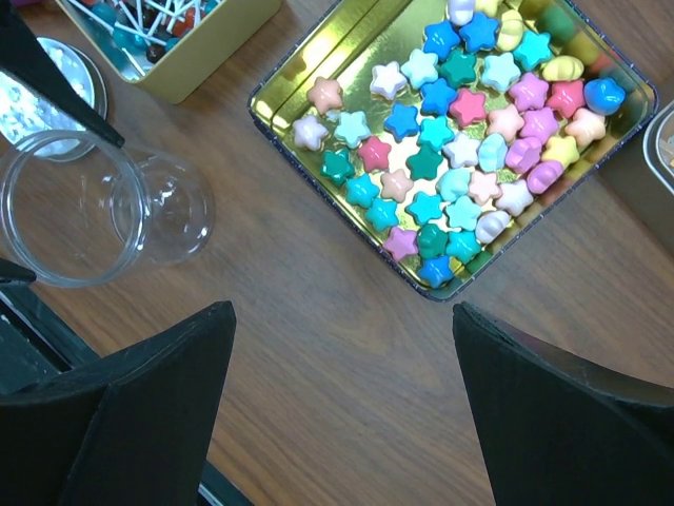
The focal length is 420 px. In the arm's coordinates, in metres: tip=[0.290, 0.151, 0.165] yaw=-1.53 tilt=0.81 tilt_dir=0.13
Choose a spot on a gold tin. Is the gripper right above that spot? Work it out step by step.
Gold tin: at (363, 34)
Going straight down, the gripper lands at: (361, 268)
Gap right in the picture ≈ 0.000 m
Gap up in the picture ≈ 0.158 m
Picture right, in the arm's axes = (cos(yaw), sin(yaw)) = (cos(-1.53), sin(-1.53)) = (0.041, -0.999)
Picture up, in the arm's axes = (-sin(yaw), cos(yaw)) = (0.999, 0.041)
Move = gap right × picture right + gap up × picture up = 0.000 × (0.041, -0.999) + 0.158 × (0.999, 0.041) = (0.158, 0.006) m
Goal = tip + move = (0.290, 0.151) + (0.158, 0.006) = (0.448, 0.157) m
Distance to move = √(0.158² + 0.006²) = 0.158 m
Lined up (within 0.02 m)? 0.158 ≥ 0.02, so no
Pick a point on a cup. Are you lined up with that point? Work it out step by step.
Cup: at (101, 215)
Going straight down, the gripper lands at: (361, 268)
Gap right in the picture ≈ -0.201 m
Gap up in the picture ≈ 0.038 m
Picture right, in the arm's axes = (cos(yaw), sin(yaw)) = (cos(-1.53), sin(-1.53)) = (0.041, -0.999)
Picture up, in the arm's axes = (-sin(yaw), cos(yaw)) = (0.999, 0.041)
Move = gap right × picture right + gap up × picture up = -0.201 × (0.041, -0.999) + 0.038 × (0.999, 0.041) = (0.030, 0.202) m
Goal = tip + move = (0.290, 0.151) + (0.030, 0.202) = (0.320, 0.353) m
Distance to move = √(0.030² + 0.202²) = 0.204 m
Lined up (within 0.02 m)? 0.204 ≥ 0.02, so no
